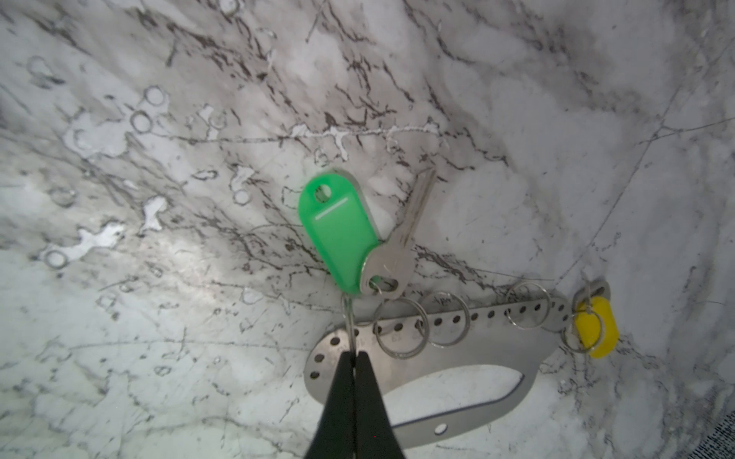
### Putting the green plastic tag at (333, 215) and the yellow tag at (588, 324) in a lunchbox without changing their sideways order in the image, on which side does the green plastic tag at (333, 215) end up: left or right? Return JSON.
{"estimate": "left"}

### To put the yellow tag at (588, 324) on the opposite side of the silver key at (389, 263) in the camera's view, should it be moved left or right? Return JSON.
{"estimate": "left"}

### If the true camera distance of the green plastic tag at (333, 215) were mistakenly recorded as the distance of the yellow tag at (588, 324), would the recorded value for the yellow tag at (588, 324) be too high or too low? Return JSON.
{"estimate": "too low"}

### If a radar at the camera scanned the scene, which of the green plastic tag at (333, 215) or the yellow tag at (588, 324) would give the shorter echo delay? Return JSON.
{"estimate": "the green plastic tag"}

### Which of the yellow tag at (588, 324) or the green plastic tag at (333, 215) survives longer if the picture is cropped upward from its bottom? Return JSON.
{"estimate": "the green plastic tag"}

